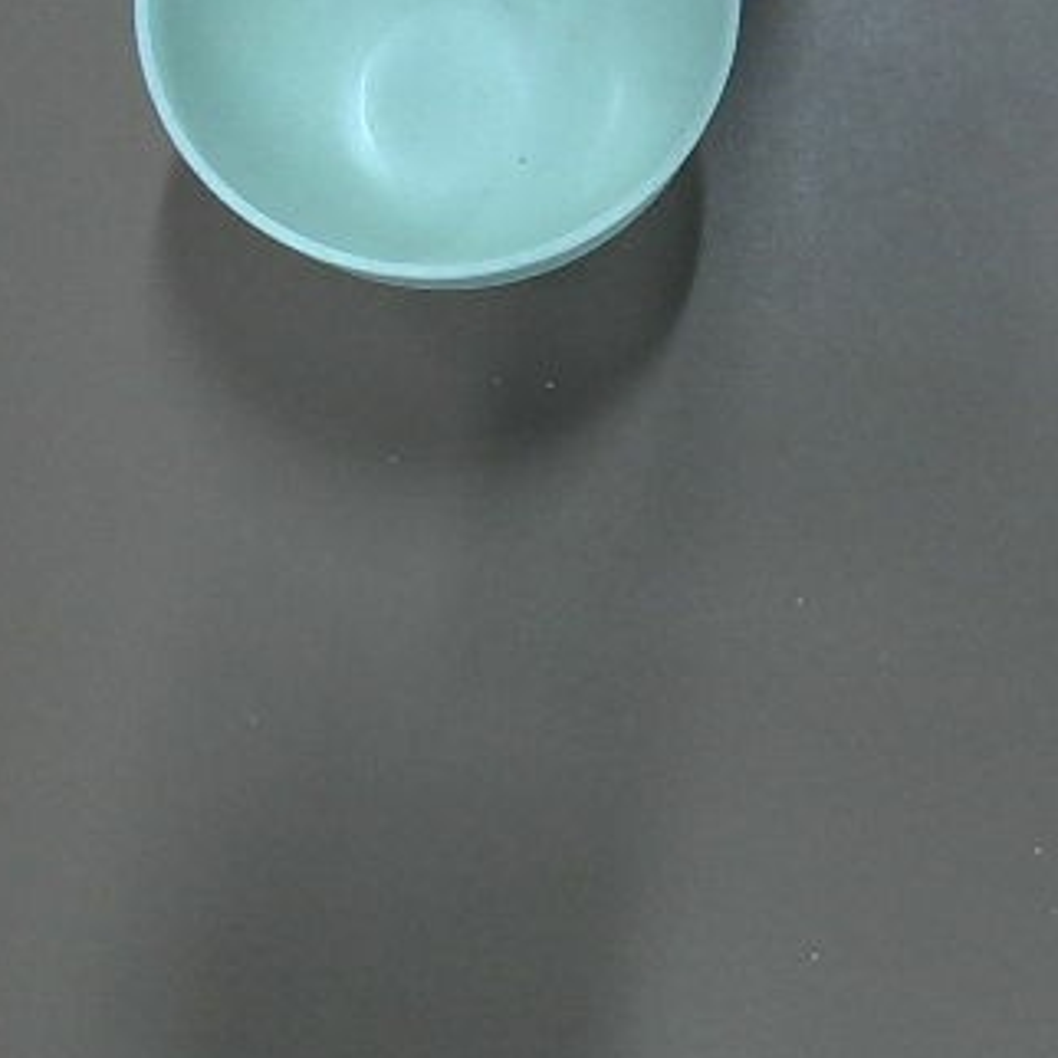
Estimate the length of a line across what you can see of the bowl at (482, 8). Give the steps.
True size ≈ 13.4 cm
Endpoints: (136, 8), (737, 8)
Apparent size = 737 − 136 = 601 px
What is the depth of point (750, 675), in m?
0.369
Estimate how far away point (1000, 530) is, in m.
0.376
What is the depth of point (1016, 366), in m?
0.384
